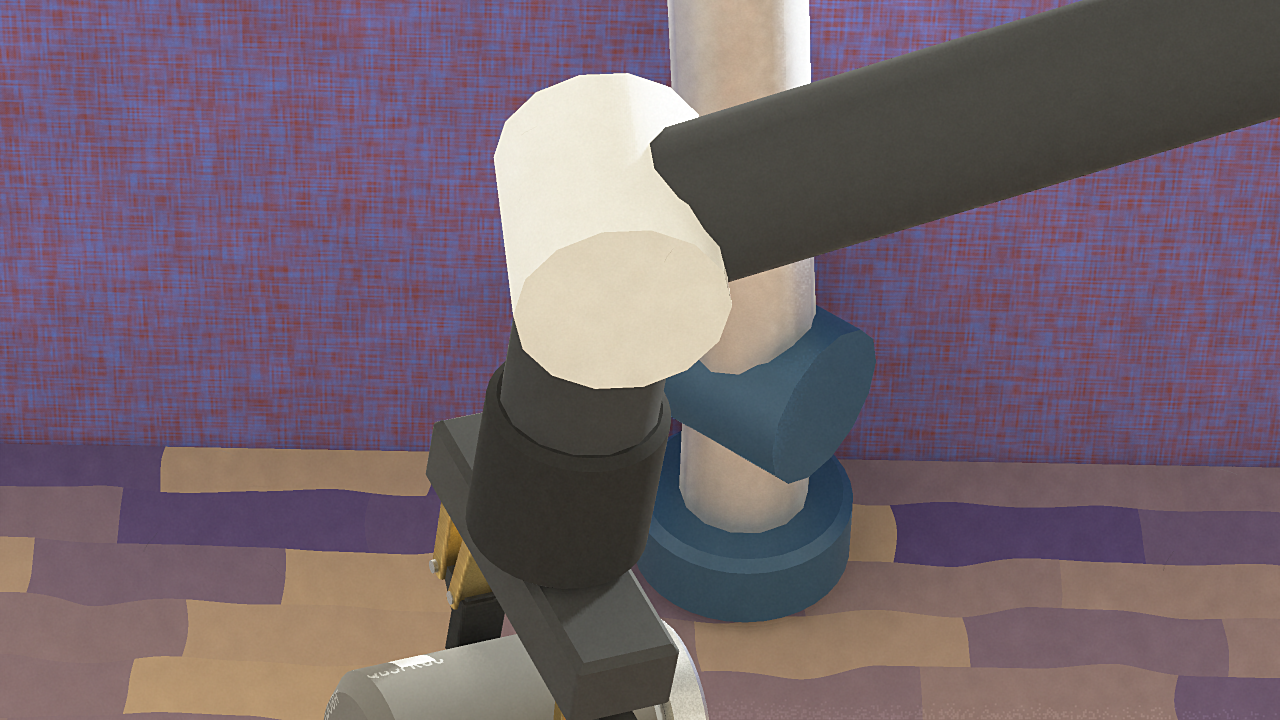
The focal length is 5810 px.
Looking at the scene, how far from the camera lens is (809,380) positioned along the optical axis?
2.18 m

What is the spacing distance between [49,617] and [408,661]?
40.5 centimetres

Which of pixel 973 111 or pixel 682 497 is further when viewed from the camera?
pixel 682 497

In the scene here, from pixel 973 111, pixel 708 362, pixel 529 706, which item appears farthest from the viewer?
pixel 708 362

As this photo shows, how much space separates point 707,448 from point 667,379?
0.118 ft

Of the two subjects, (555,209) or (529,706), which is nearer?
(555,209)

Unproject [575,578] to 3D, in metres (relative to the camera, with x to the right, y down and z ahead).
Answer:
(-0.020, 0.068, 1.806)

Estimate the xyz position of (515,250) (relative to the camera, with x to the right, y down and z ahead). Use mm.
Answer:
(-37, -32, 1725)

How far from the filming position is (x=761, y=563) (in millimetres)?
2236

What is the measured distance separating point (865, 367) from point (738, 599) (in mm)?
106

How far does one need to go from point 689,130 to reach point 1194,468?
0.64 meters

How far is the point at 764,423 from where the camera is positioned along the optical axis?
2.18 m

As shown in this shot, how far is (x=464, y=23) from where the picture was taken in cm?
217.1

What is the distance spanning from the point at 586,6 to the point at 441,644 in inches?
10.29

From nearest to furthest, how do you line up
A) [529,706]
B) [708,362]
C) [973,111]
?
[973,111], [529,706], [708,362]

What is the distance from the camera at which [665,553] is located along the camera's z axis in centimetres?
224.6

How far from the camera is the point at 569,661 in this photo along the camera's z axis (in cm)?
179.3

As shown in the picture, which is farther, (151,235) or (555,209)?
(151,235)

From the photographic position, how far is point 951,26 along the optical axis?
7.126 feet

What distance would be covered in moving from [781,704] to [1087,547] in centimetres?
15.1

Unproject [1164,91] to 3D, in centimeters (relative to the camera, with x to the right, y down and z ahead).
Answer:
(15.3, -7.8, 169.8)

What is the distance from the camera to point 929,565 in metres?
2.29

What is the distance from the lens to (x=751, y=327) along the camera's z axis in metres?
2.17
